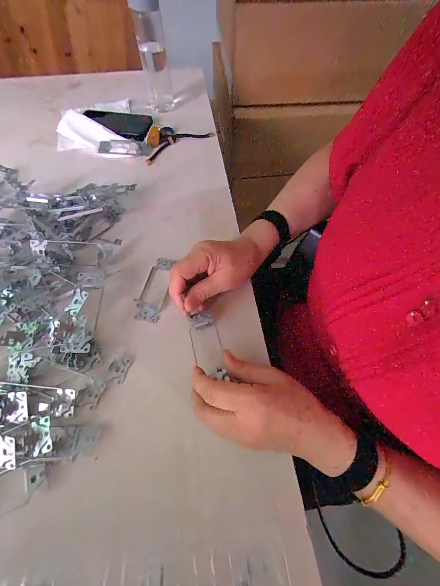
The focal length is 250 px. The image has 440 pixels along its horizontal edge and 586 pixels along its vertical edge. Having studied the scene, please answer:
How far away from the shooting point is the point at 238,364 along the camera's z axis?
0.922ft

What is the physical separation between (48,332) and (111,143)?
0.413 m

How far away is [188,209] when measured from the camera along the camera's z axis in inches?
17.48

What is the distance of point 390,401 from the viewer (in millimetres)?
256

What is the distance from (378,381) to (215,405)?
0.183m

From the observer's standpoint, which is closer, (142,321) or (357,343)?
(357,343)

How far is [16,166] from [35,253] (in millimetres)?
280

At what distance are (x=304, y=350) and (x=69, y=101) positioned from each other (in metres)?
0.806

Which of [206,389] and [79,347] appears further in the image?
[79,347]

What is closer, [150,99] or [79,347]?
[79,347]

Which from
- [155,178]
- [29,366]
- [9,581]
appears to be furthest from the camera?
[155,178]

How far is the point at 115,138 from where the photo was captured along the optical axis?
514 mm

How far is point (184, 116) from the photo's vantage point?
1.991 feet

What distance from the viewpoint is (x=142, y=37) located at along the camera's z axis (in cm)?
55.3

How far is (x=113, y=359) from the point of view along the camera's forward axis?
1.025 feet

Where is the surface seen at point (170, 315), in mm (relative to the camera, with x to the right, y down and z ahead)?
(-69, 32, 338)

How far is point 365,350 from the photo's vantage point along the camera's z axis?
0.289 m

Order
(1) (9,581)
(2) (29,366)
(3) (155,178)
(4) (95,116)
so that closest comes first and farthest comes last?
(1) (9,581), (2) (29,366), (3) (155,178), (4) (95,116)

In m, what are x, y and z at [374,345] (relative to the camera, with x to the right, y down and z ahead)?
(0.179, 0.061, 0.284)

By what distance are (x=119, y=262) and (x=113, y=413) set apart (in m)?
0.217

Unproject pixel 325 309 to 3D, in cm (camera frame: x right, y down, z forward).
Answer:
(13.7, 2.1, 31.8)

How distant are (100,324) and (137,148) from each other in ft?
1.248

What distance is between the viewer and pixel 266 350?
1.043ft
